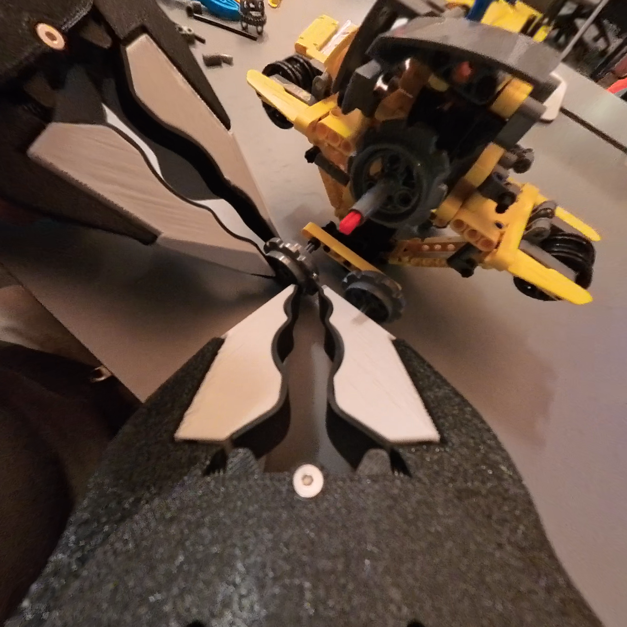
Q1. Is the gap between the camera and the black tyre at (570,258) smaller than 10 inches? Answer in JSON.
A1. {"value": true}

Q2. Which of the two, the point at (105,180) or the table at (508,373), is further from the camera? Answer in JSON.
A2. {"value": "table at (508,373)"}

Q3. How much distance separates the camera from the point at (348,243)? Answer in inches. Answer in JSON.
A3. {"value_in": 6.5}

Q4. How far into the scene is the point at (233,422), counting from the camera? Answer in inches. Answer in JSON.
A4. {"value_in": 2.6}

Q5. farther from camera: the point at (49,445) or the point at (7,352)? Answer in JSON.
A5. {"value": "point at (7,352)"}

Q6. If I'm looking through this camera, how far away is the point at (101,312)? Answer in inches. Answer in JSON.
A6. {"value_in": 5.6}

